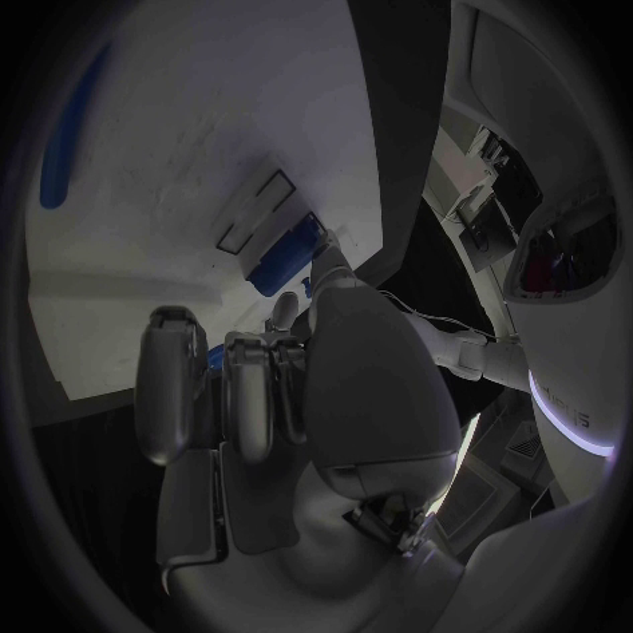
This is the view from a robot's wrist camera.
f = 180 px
Query: How far is the spot at (206, 205) from me, looking through this camera? Answer in centimetres. Number only.
Result: 8.4
Query: Estimate the distance between the camera and the spot at (217, 208). Answer in centimetres. Number only.
Result: 9.0
Query: Answer this for the image: the spot at (304, 186) closer to the camera than the spot at (300, 155)? Write 1 for yes and 0 for no.
Result: 0
Query: Find how much deeper the spot at (408, 280) is than the spot at (184, 273) in this image. Answer in centimetres. Number only.
Result: 114.8
Query: How far away from the viewer does the spot at (275, 133) sit? Answer in centimetres. Number only.
Result: 7.3
Query: distance the spot at (408, 280) and the spot at (304, 186)
Answer in centimetres. Number only.
Result: 135.6
